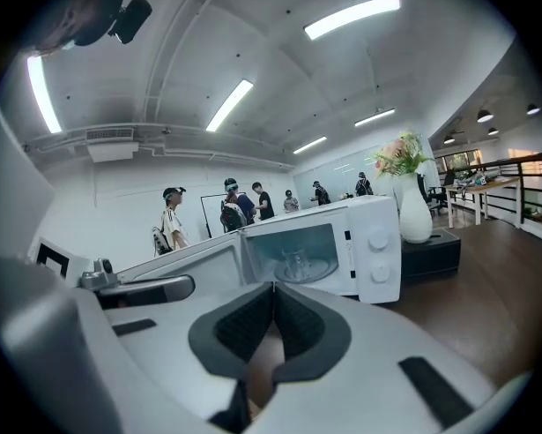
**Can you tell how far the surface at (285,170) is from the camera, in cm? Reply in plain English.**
The depth of the surface at (285,170) is 583.4 centimeters.

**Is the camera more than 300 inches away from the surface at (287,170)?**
Nope

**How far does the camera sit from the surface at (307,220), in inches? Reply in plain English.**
Seen from the camera, the surface at (307,220) lies at a depth of 13.1 inches.

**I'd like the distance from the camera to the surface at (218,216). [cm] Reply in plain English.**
Measured from the camera, the surface at (218,216) is 285.1 centimeters away.

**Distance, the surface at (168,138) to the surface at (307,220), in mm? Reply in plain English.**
Going straight from the surface at (168,138) to the surface at (307,220) covers 3708 millimeters.

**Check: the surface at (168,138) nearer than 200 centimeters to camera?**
Nope

